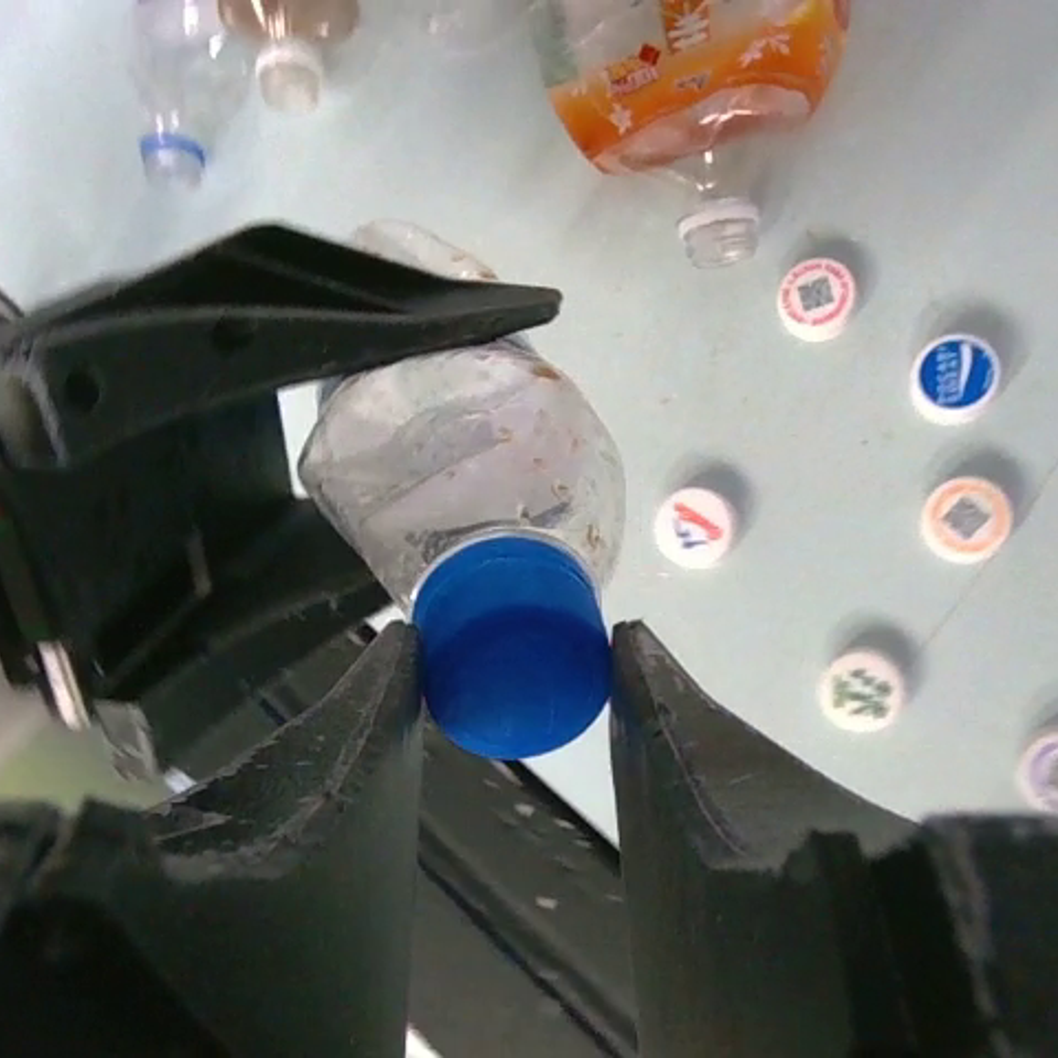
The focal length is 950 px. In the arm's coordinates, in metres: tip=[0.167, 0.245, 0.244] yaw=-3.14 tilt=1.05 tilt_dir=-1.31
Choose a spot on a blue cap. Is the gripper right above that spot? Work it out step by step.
Blue cap: pixel (505, 607)
Where the gripper would land: (519, 644)
Offset right in the picture ≈ 0.004 m
Offset up in the picture ≈ 0.006 m
Picture right, in the arm's axes = (cos(yaw), sin(yaw)) = (cos(-3.14), sin(-3.14)) = (-1.000, -0.002)
Picture up, in the arm's axes = (-sin(yaw), cos(yaw)) = (0.002, -1.000)
Move = offset right × picture right + offset up × picture up = 0.004 × (-1.000, -0.002) + 0.006 × (0.002, -1.000) = (-0.004, -0.006) m
Goal = tip + move = (0.167, 0.245) + (-0.004, -0.006) = (0.163, 0.239) m
Distance to move = √((-0.004)² + (-0.006)²) = 0.007 m
Lined up (within 0.02 m)? 0.007 < 0.02, so yes
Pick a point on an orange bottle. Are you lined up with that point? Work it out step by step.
Orange bottle: pixel (682, 78)
Where the gripper would land: (519, 644)
Offset right in the picture ≈ -0.021 m, ignoring height (the point only appears right of the landing spot because of the viewpoint)
Offset up in the picture ≈ 0.211 m
Picture right, in the arm's axes = (cos(yaw), sin(yaw)) = (cos(-3.14), sin(-3.14)) = (-1.000, -0.002)
Picture up, in the arm's axes = (-sin(yaw), cos(yaw)) = (0.002, -1.000)
Move = offset right × picture right + offset up × picture up = -0.021 × (-1.000, -0.002) + 0.211 × (0.002, -1.000) = (0.021, -0.211) m
Goal = tip + move = (0.167, 0.245) + (0.021, -0.211) = (0.188, 0.034) m
Distance to move = √(0.021² + (-0.211)²) = 0.212 m
Lined up (within 0.02 m)? 0.212 ≥ 0.02, so no
